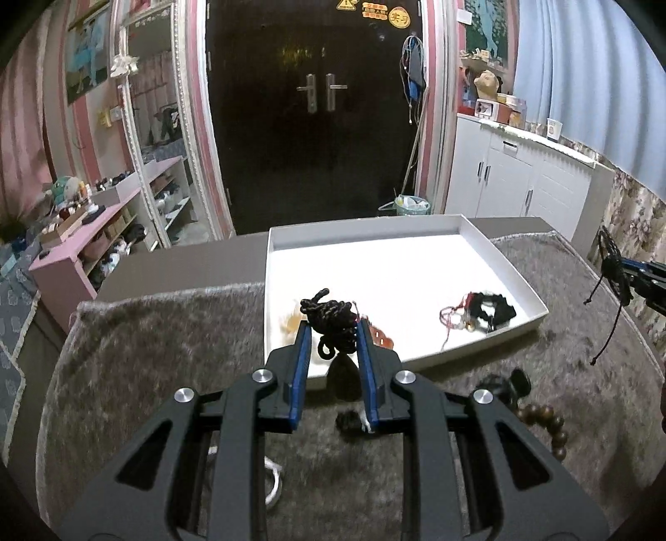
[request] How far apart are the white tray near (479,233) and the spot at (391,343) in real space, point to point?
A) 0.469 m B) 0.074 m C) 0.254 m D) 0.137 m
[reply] C
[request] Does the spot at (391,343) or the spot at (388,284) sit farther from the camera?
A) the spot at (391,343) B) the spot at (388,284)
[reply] B
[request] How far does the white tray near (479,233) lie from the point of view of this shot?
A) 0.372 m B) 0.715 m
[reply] A
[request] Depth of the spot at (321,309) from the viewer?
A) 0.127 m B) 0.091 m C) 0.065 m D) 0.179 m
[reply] A
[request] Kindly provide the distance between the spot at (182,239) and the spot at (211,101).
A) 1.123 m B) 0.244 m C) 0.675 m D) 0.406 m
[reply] A
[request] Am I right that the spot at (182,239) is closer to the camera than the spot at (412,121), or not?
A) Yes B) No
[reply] B
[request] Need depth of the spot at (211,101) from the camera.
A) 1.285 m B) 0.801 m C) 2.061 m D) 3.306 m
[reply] A
